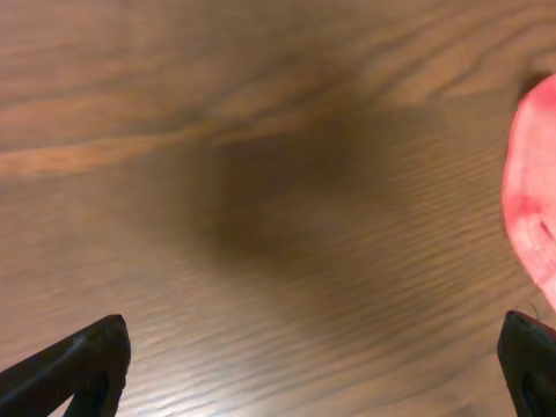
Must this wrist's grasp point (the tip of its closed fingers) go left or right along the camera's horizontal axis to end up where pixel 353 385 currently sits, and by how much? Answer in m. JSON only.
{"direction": "right", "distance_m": 0.033}

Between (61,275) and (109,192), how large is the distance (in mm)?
48

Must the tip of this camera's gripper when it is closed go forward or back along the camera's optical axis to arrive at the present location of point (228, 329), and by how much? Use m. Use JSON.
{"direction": "forward", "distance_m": 0.108}

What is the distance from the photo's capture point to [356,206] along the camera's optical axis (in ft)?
0.720

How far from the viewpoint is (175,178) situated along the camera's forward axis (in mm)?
216

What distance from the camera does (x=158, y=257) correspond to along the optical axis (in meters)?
0.208

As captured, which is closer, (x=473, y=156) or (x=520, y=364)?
(x=520, y=364)

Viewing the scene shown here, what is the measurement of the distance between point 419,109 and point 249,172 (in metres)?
0.116

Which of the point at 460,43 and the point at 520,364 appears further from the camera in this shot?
the point at 460,43

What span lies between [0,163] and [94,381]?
175mm

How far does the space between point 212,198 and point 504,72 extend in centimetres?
21.3

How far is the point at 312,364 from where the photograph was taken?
0.202 m

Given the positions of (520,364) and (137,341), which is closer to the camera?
(520,364)

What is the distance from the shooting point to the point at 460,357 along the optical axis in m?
0.207

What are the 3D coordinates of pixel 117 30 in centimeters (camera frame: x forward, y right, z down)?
(23.0, -9.4, -10.5)

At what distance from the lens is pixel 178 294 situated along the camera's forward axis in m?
0.205

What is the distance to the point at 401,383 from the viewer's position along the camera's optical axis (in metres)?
0.202

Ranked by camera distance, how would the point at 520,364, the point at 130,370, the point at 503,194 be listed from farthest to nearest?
the point at 503,194 → the point at 130,370 → the point at 520,364

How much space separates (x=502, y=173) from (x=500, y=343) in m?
0.173

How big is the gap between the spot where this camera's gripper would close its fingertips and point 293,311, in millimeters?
114

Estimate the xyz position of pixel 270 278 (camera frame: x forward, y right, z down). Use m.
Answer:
(0.209, -0.004, 0.039)

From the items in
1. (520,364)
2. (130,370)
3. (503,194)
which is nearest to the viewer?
(520,364)

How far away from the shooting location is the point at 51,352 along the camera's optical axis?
76mm

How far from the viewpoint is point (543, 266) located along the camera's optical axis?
21.9 centimetres

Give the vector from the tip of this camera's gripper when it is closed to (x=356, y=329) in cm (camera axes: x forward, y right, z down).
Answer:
(11.2, 3.6, 3.3)

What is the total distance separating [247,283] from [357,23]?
0.179m

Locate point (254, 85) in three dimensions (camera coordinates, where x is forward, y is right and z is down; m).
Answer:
(0.229, -0.014, -0.075)
